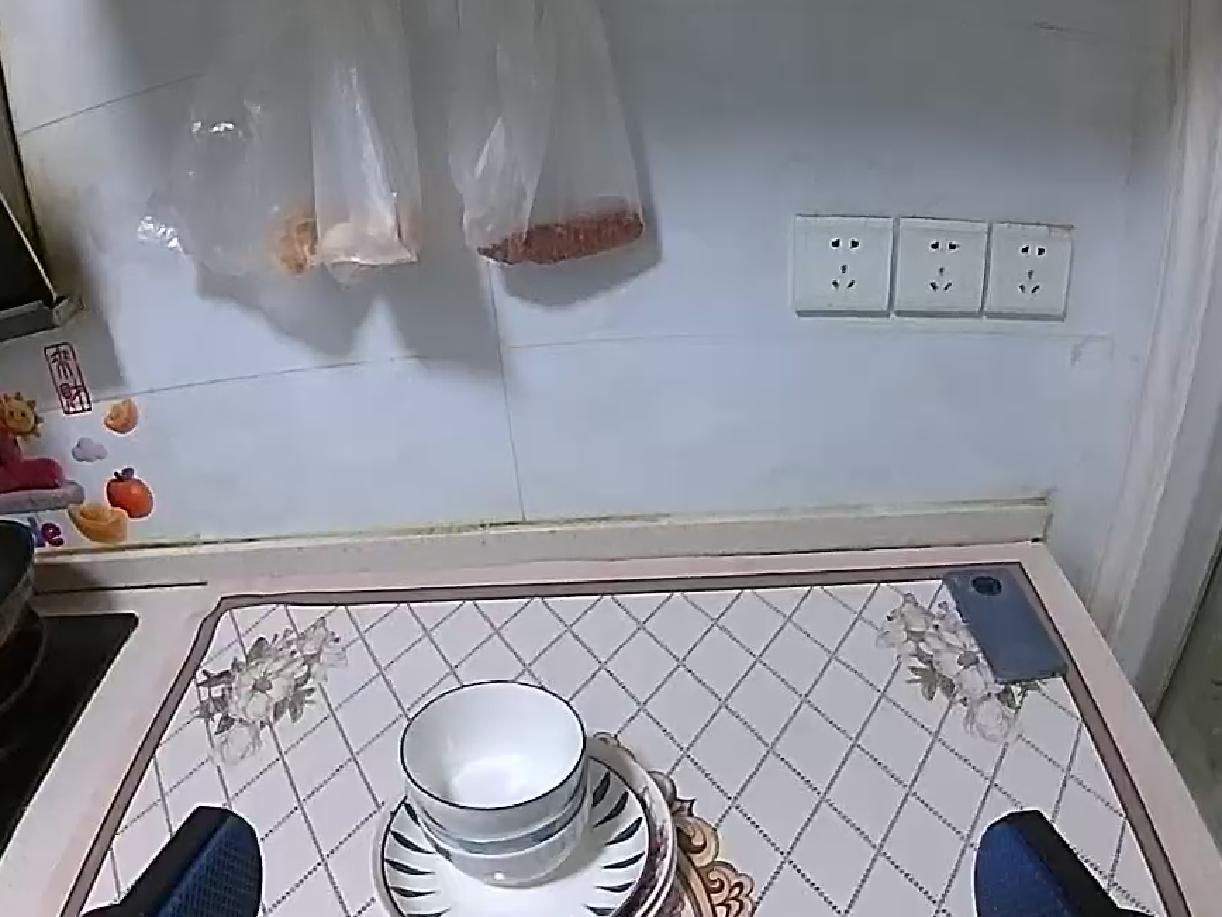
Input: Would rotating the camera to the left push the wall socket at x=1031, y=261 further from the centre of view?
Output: Yes
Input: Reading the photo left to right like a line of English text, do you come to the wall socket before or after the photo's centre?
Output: After
